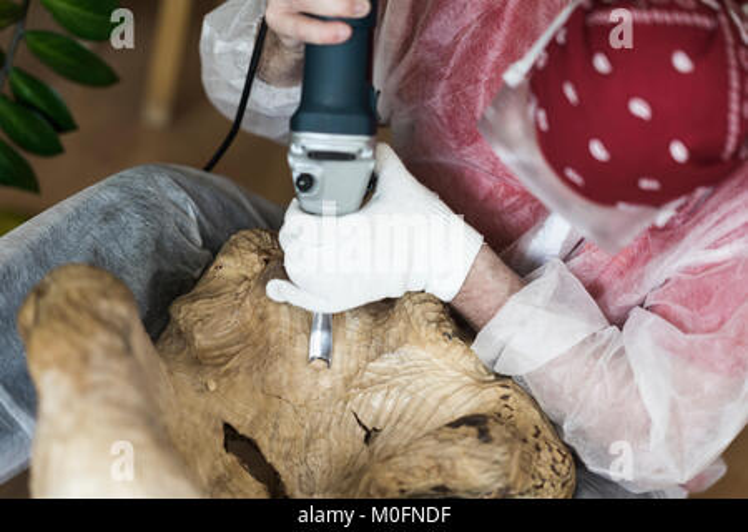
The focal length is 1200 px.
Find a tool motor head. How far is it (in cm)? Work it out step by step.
Position in the image: (331, 172)
Opposite edges: (288, 153), (368, 187)
Span in the image = sqrt((368 - 288)^2 + (187 - 153)^2) = 87 px
Physical span: about 5.7 cm
Depth = focal length * physical span / span in the image = 1200 * 5.7 / 87 = 78.6 cm
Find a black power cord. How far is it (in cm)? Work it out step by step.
Position in the image: (243, 97)
Opposite edges: (211, 170), (266, 24)
Span in the image = sqrt((266 - 211)^2 + (170 - 24)^2) = 156 px
Physical span: about 12.3 cm
Depth = focal length * physical span / span in the image = 1200 * 12.3 / 156 = 94.6 cm
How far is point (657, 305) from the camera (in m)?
0.845
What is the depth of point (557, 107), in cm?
74.3
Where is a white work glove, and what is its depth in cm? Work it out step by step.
Position in the image: (376, 248)
Opposite edges: (268, 283), (467, 225)
Span in the image = sqrt((467 - 268)^2 + (283 - 225)^2) = 207 px
Physical span: about 14.5 cm
Depth = focal length * physical span / span in the image = 1200 * 14.5 / 207 = 84.1 cm
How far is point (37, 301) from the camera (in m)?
0.714
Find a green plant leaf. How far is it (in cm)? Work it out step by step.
Position in the image: (70, 59)
Opposite edges: (27, 35), (115, 82)
Span in the image = sqrt((115 - 27)^2 + (82 - 35)^2) = 100 px
Physical span: about 8.8 cm
Depth = focal length * physical span / span in the image = 1200 * 8.8 / 100 = 105.6 cm
